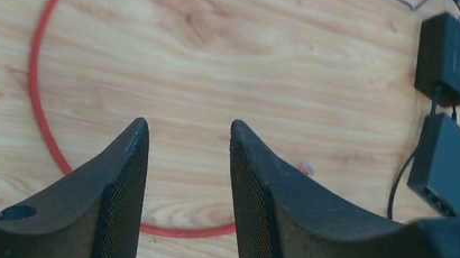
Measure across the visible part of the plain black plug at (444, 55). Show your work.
True size ≈ 11.7 cm
Edges: (442, 106), (447, 13)
Size in pixels = √((447 − 442)² + (106 − 13)²) = 93 px
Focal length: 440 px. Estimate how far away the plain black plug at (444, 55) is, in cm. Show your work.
Depth = focal length × true size / size in pixels = 440 × 11.7 / 93 = 55.4 cm
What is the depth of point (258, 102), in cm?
41.4
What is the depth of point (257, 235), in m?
0.094
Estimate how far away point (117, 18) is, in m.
0.370
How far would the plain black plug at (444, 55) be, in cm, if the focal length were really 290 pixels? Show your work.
Depth = focal length × true size / size in pixels = 290 × 11.7 / 93 = 36.5 cm
